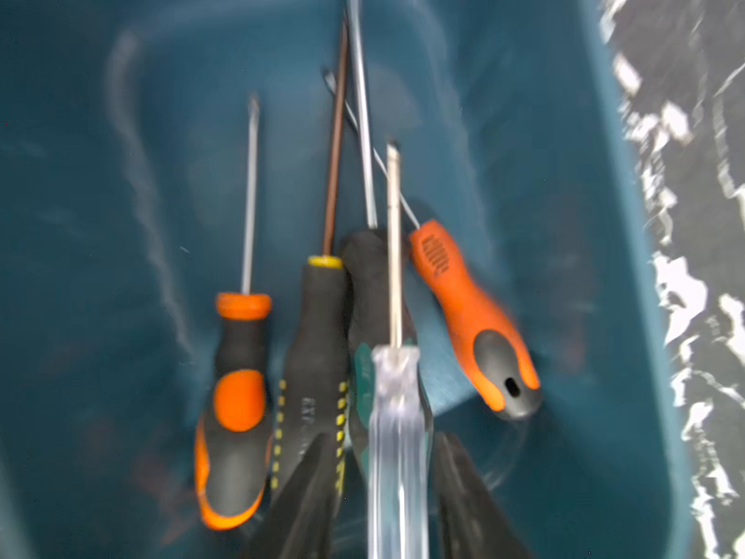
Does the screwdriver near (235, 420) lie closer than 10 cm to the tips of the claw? Yes.
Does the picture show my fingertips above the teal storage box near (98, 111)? No.
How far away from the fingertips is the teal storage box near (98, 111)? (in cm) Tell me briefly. About 14.8 cm straight-line.
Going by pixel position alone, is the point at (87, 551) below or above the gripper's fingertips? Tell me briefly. In the picture, the point at (87, 551) is below the gripper's fingertips.
